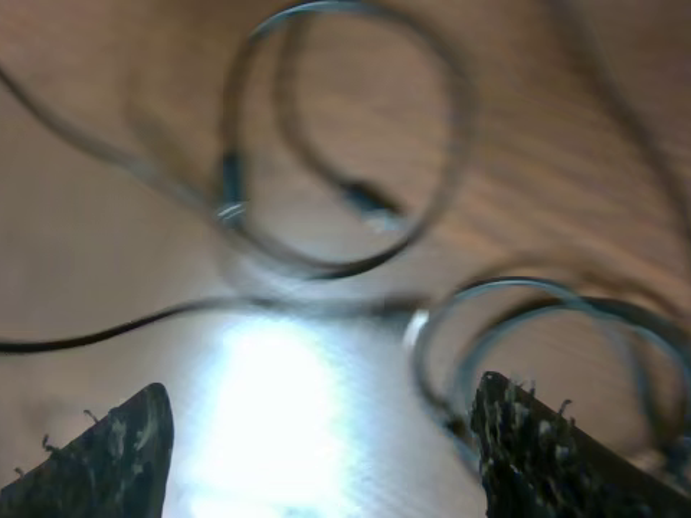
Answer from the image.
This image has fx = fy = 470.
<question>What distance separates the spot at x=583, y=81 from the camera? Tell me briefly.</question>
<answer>23.9 cm.</answer>
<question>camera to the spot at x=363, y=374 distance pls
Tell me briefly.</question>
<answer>The spot at x=363, y=374 sits about 27.2 cm away.</answer>
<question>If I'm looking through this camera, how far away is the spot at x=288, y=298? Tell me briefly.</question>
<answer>Depth: 27.3 cm.</answer>
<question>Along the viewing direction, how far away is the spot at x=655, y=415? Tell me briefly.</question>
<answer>Roughly 25.2 cm from the viewpoint.</answer>
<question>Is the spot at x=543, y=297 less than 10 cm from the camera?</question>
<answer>nope</answer>
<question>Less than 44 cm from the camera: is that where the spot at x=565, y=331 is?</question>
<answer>yep</answer>
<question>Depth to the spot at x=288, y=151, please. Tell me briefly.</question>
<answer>That's 26.4 cm.</answer>
